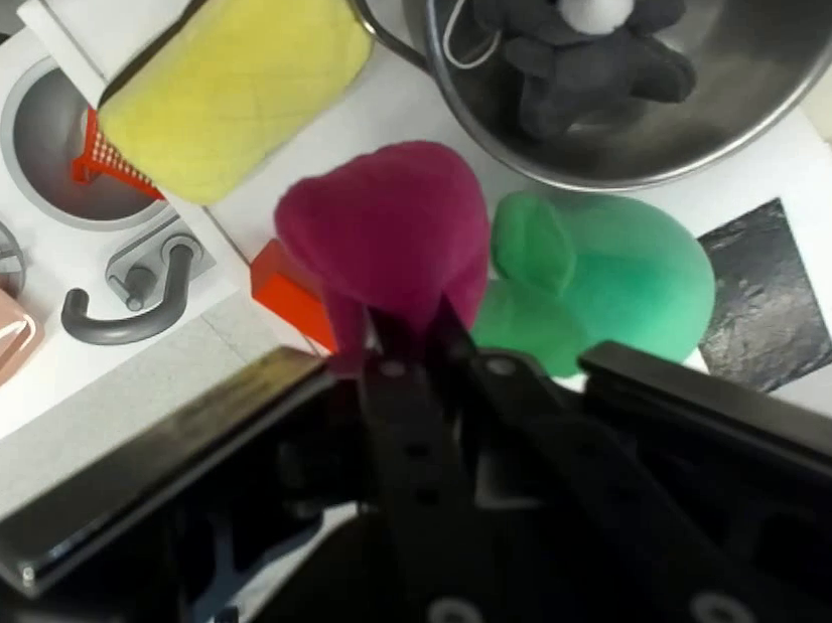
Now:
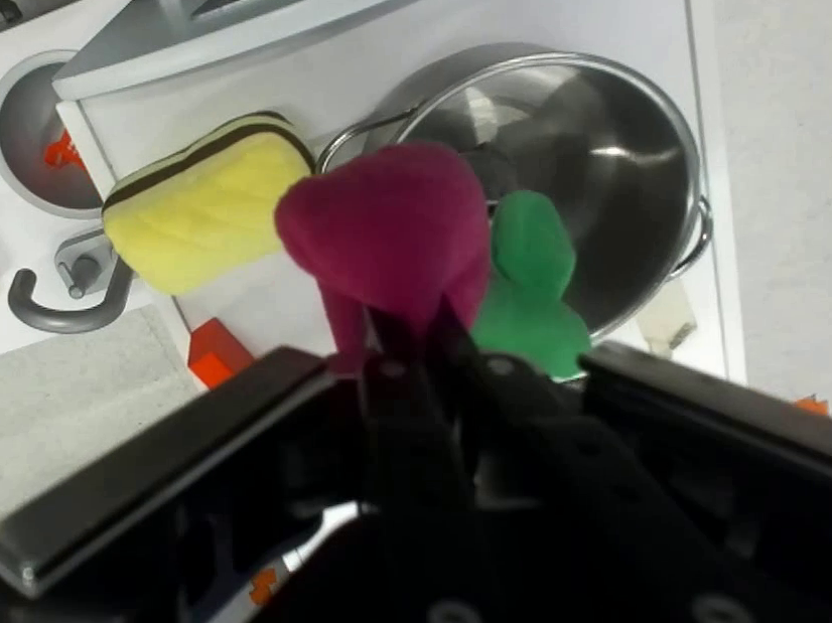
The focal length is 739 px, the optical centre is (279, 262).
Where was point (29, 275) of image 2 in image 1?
[80, 294]
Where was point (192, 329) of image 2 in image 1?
[249, 259]
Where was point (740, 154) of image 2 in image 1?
hidden
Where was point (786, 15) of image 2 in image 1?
out of view
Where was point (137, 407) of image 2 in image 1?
hidden
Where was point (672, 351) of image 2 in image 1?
out of view
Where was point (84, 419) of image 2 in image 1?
hidden
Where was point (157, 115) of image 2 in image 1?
out of view
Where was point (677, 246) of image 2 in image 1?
out of view
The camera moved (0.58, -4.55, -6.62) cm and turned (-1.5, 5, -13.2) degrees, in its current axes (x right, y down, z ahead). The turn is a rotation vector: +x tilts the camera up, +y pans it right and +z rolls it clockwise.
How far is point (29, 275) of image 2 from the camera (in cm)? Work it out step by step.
Same point in image 1: (80, 294)
Lens distortion: small
Corrected for the turn = (80, 294) rotated by (1.5, -5, 13.2) degrees = (10, 220)
Disparity in y = 220 − 275 = -55 px
Pixels from centre = 220 − 262 = -42 px
Depth = (focal length × move down − pixels from centre × move ahead) / disparity = (739 × (-4.55) − (-42) × (-6.62)) / (-55) = (-3362.45 − 278.04) / (-55) = -3640.49 / (-55) = 66.2 cm
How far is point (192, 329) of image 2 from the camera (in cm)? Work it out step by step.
Same point in image 1: (249, 259)
Lens distortion: small
Corrected for the turn = (249, 259) rotated by (1.5, -5, 13.2) degrees = (188, 225)
Disparity in y = 225 − 329 = -104 px
Pixels from centre = 225 − 262 = -37 px
Depth = (focal length × move down − pixels from centre × move ahead) / disparity = (739 × (-4.55) − (-37) × (-6.62)) / (-104) = (-3362.45 − 244.94) / (-104) = -3607.39 / (-104) = 34.7 cm
